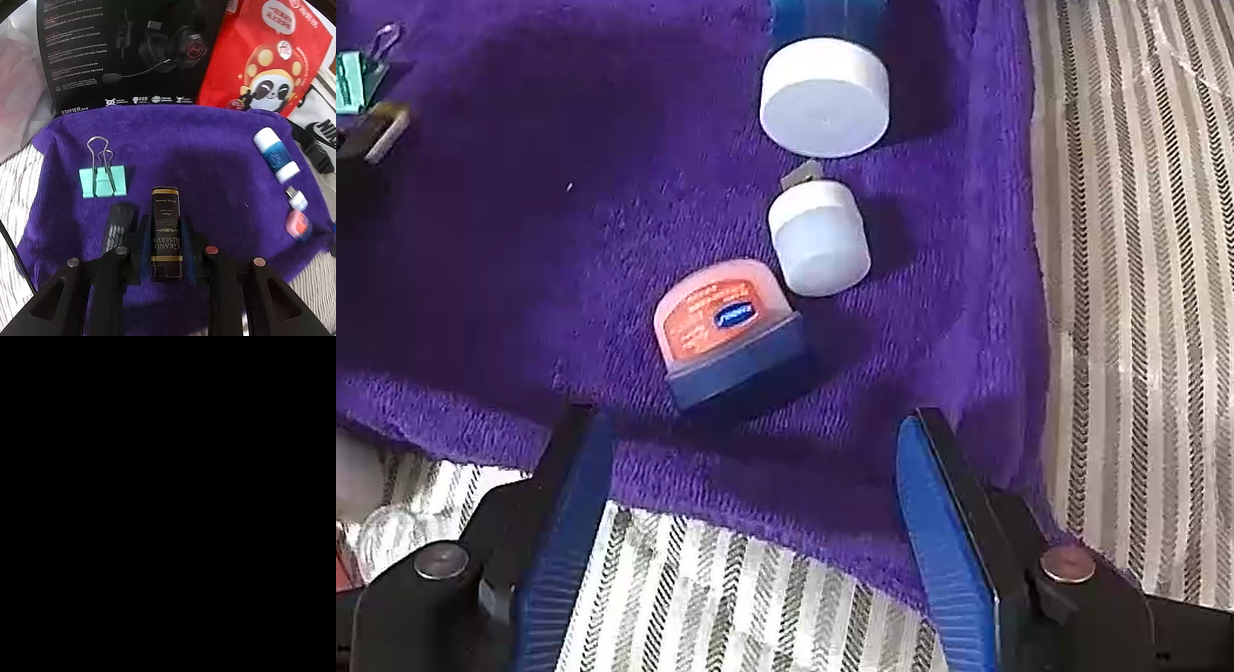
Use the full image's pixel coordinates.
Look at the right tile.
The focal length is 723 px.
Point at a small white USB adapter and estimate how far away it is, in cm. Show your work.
Location: (819, 243)
Edge pixels: (773, 240), (862, 217)
Apparent size = √((862 − 773)² + (240 − 217)²) = 92 px
Real size ≈ 2.3 cm
Depth = focal length × real size ÷ apparent size = 723 × 2.3 ÷ 92 = 18.1 cm
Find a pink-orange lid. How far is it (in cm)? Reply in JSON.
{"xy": [733, 336], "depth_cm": 16.7}
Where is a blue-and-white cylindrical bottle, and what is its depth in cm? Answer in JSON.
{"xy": [824, 54], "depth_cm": 18.6}
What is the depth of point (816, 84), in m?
0.185
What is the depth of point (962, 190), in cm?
19.7
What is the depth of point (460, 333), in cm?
21.0
